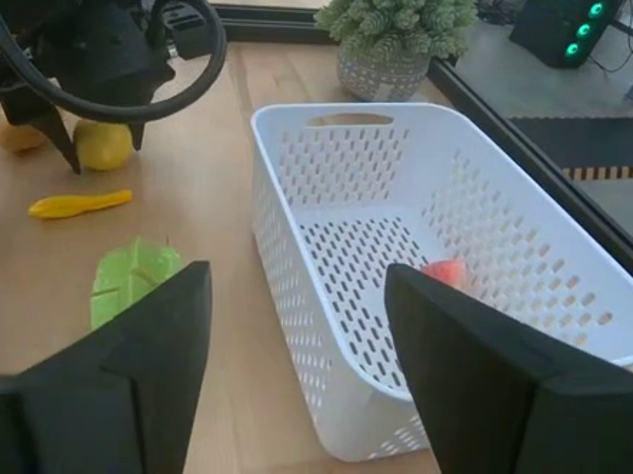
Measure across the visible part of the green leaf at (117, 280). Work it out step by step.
Physical size ≈ 5.1 cm
Opposite edges: (90, 300), (167, 245)
Size in pixels = √((167 − 90)² + (300 − 245)²) = 95 px
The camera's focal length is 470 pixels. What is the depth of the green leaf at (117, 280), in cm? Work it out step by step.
Distance from the camera = focal length × physical size / size in pixels = 470 × 5.1 / 95 = 25.2 cm
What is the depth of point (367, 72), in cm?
45.7
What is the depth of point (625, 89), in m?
2.805
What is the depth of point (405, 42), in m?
0.422
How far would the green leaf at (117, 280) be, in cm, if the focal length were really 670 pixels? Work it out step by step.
Distance from the camera = focal length × physical size / size in pixels = 670 × 5.1 / 95 = 36.0 cm
